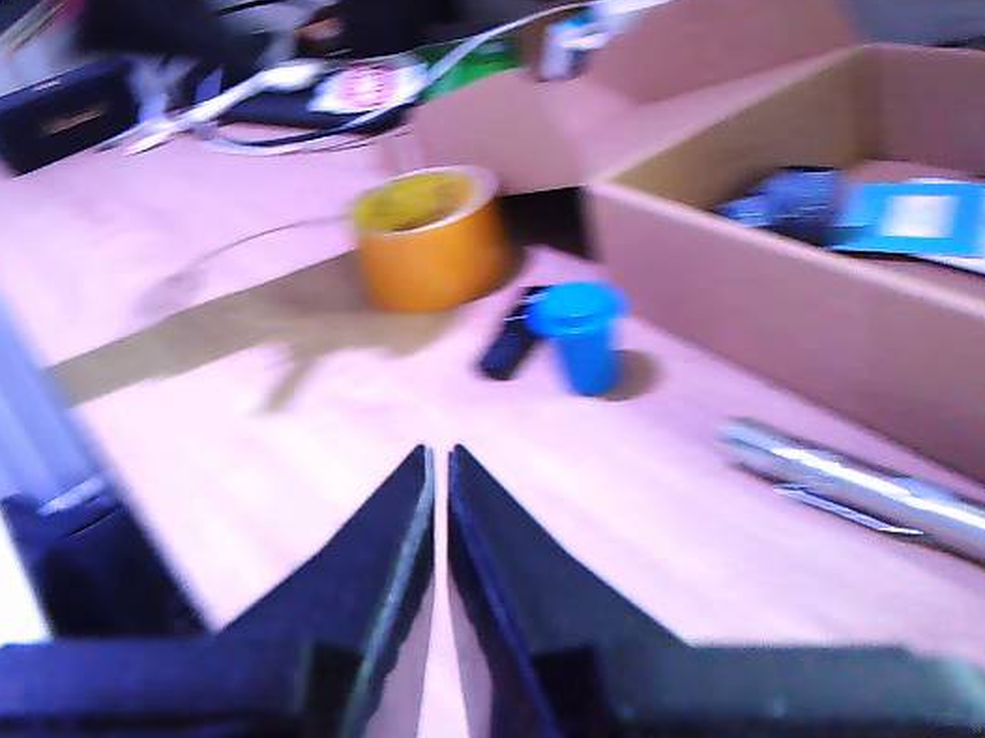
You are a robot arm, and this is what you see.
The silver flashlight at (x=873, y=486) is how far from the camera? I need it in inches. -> 10.9 in.
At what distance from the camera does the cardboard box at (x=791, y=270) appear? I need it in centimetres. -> 30.9 cm.
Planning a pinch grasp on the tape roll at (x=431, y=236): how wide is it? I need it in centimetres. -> 8.4 cm.
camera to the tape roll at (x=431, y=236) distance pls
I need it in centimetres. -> 44.3 cm.
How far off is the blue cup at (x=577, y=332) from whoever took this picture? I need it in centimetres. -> 34.9 cm.
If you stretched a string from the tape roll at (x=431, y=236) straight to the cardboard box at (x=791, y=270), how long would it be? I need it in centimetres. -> 18.7 cm.
